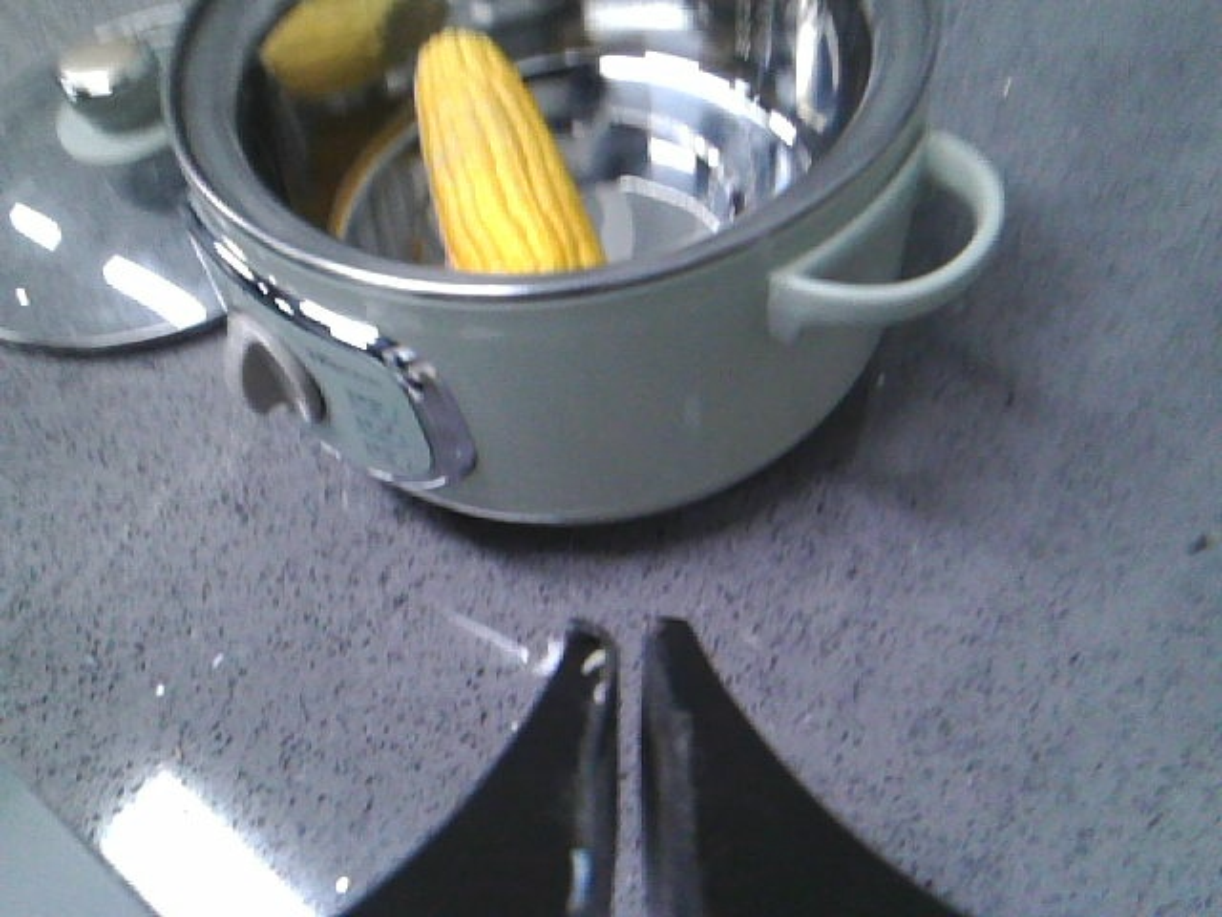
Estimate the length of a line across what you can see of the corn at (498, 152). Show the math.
Real size: about 4.4 cm
Edges: (427, 172), (554, 138)
Size in pixels = sqrt((554 - 427)^2 + (172 - 138)^2) = 131 px
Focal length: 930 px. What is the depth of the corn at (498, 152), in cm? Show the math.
Depth = focal length * real size / size in pixels = 930 * 4.4 / 131 = 31.2 cm
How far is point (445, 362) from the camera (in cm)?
24.1
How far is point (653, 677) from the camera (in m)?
0.098
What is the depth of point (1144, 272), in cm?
39.7
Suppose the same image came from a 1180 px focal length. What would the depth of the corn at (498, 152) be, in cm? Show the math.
Depth = focal length * real size / size in pixels = 1180 * 4.4 / 131 = 39.6 cm
